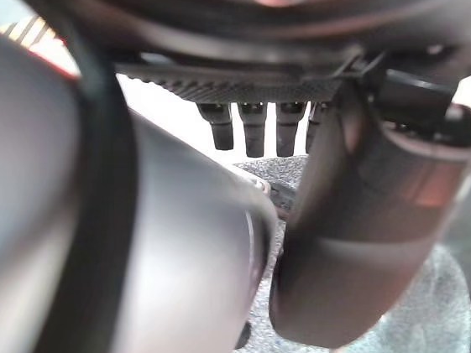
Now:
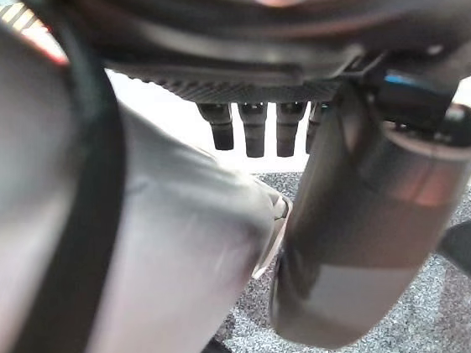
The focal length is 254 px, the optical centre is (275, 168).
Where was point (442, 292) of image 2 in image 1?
hidden
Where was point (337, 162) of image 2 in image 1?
on the gripper
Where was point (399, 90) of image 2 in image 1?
on the gripper
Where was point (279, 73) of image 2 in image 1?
on the gripper
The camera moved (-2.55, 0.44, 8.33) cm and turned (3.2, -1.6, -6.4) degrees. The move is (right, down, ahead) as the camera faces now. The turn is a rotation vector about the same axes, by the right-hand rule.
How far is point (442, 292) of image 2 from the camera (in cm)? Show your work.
In image 1: hidden, so can't triangulate
Depth ≈ 44.6 cm
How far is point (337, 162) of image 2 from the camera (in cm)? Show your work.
In image 1: it moves with the camera, so can't triangulate
Depth ≈ 8.1 cm
